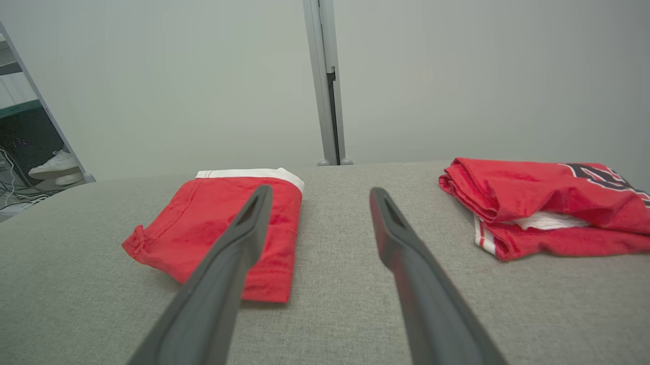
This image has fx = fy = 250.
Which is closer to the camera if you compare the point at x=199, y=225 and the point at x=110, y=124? point at x=199, y=225
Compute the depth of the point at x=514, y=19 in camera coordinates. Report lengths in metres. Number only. 0.521
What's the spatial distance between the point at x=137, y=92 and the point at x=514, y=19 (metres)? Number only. 1.024
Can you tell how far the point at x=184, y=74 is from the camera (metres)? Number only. 0.708
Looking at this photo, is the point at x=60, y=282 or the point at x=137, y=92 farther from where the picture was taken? point at x=137, y=92
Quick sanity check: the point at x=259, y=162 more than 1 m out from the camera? No.
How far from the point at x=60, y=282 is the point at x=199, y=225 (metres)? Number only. 0.190
